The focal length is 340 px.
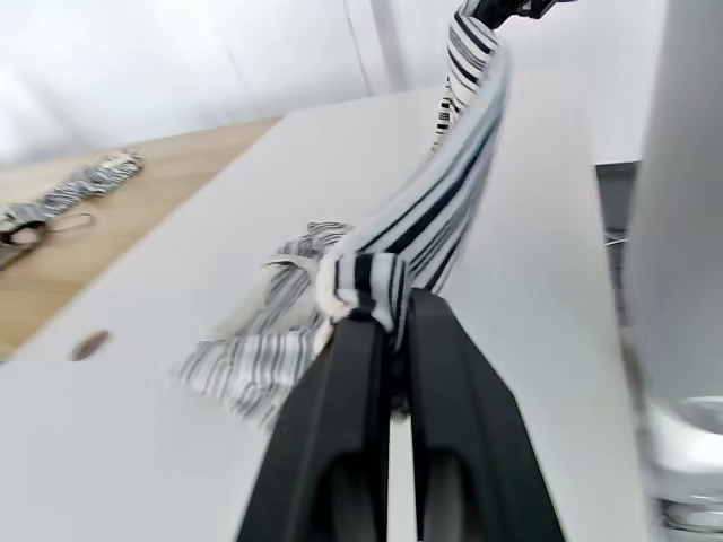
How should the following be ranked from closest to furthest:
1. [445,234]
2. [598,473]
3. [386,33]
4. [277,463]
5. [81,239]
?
[277,463]
[445,234]
[598,473]
[81,239]
[386,33]

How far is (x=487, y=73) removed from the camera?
15.9 cm

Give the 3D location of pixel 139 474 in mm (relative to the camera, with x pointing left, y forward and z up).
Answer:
(194, 280, -153)

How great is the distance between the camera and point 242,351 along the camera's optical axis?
280 millimetres

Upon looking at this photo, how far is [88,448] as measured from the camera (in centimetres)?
31.3

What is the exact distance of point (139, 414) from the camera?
1.047 ft

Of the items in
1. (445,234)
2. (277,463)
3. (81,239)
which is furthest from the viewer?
(81,239)

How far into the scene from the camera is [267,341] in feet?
0.900

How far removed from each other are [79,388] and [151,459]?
0.518 ft

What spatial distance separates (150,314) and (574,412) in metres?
0.457

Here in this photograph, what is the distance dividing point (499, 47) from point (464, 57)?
0.019 meters

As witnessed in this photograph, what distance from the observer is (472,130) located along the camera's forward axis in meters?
0.137

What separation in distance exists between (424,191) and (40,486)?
16.47 inches

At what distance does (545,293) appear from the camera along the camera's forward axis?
0.985 feet

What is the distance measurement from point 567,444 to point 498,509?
0.686 ft

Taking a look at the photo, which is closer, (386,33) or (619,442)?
(619,442)

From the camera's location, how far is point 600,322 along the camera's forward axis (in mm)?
270

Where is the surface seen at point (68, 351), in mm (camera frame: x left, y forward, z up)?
(373, 414, -77)

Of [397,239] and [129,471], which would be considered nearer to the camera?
[397,239]

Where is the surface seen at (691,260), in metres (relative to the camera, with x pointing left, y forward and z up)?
(-0.148, 0.159, 0.013)

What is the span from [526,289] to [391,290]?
0.261m

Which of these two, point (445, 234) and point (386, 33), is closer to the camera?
point (445, 234)

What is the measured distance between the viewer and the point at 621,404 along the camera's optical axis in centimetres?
22.5
